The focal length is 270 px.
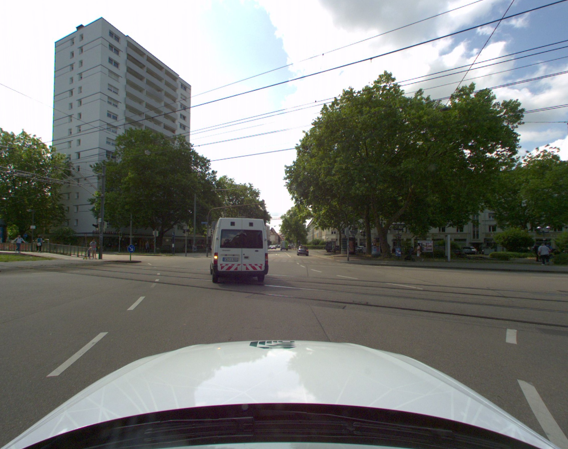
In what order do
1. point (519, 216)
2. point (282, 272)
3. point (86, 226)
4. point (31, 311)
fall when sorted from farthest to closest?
point (86, 226), point (519, 216), point (282, 272), point (31, 311)

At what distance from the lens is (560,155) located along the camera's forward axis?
4845 cm

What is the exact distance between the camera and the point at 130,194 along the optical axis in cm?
4230

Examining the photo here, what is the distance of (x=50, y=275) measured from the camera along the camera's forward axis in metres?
11.5

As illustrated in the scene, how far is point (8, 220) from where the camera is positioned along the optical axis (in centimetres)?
4463

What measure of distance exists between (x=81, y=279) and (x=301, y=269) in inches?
400

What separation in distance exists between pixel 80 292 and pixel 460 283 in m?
12.8

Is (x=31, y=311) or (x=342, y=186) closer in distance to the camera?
(x=31, y=311)

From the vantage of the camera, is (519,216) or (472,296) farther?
(519,216)

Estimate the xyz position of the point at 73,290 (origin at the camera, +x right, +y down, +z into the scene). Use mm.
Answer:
(-6541, 2020, 8094)

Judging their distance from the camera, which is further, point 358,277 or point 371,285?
point 358,277

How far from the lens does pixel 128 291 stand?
314 inches

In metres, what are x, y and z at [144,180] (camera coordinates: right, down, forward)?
(-21.65, -6.60, 41.48)

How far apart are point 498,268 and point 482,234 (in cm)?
5920

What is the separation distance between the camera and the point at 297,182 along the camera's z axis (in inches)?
1123

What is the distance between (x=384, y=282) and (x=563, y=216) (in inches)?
1883

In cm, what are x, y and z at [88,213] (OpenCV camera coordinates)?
(-3885, -220, 5251)

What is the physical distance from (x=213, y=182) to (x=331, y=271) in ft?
132

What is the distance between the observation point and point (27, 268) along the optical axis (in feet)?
47.4

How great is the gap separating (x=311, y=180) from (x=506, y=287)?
66.4ft

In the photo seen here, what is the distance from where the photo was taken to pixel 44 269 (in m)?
13.8

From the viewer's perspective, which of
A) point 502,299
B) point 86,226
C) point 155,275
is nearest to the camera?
point 502,299

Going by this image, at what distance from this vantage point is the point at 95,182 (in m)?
52.2
